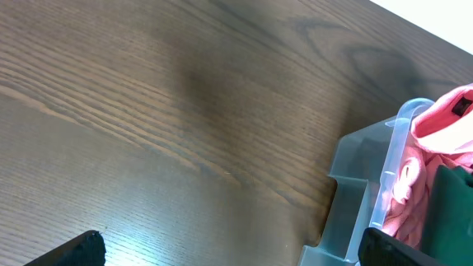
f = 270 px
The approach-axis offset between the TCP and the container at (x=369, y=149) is 22 cm.
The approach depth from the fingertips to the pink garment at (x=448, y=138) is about 15 cm.
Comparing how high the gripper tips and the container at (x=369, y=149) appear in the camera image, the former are lower.
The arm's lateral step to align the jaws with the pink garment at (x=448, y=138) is 20 cm to the right.
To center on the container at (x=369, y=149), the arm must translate right.
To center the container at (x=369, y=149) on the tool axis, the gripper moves 17 cm to the right and 7 cm down.
